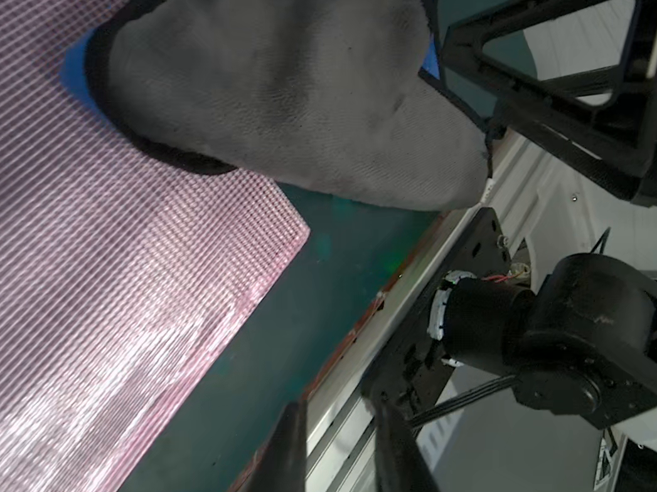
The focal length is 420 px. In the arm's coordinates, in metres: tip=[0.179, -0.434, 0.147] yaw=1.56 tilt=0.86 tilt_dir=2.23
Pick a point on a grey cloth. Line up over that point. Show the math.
Grey cloth: at (266, 72)
Going straight down, the gripper lands at: (152, 319)
Gap right in the picture ~ 0.043 m
Gap up in the picture ~ 0.108 m
Picture right, in the arm's axes = (cos(yaw), sin(yaw)) = (cos(1.56), sin(1.56)) = (0.011, 1.000)
Picture up, in the arm's axes = (-sin(yaw), cos(yaw)) = (-1.000, 0.011)
Move = gap right * picture right + gap up * picture up = 0.043 * (0.011, 1.000) + 0.108 * (-1.000, 0.011) = (-0.108, 0.044) m
New position = tip + move = (0.179, -0.434) + (-0.108, 0.044) = (0.071, -0.390) m
Distance to move = sqrt((-0.108)**2 + 0.044**2) = 0.117 m
Lined up already (within 0.02 m)? 0.117 >= 0.02, so no
